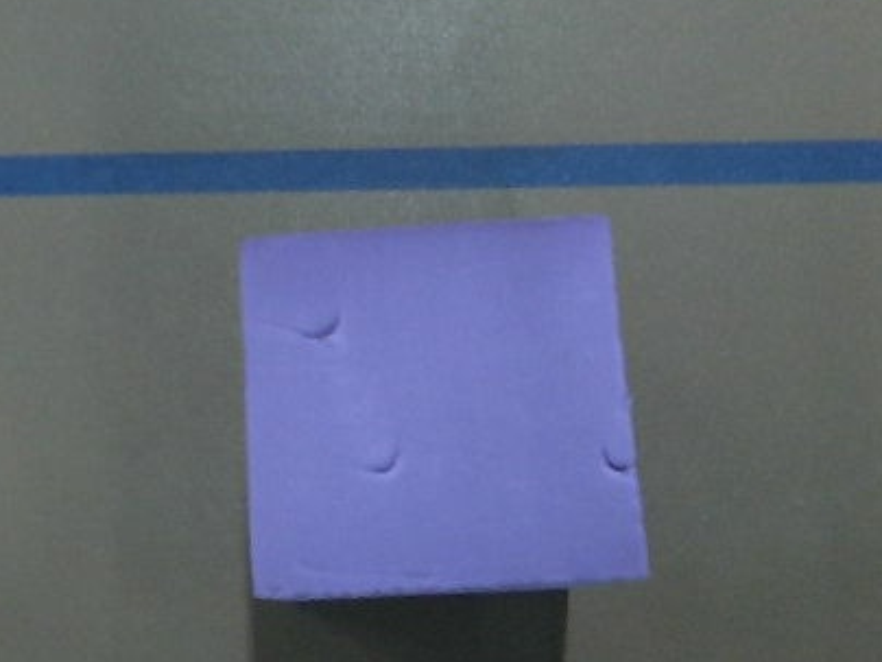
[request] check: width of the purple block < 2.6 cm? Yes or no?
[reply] no
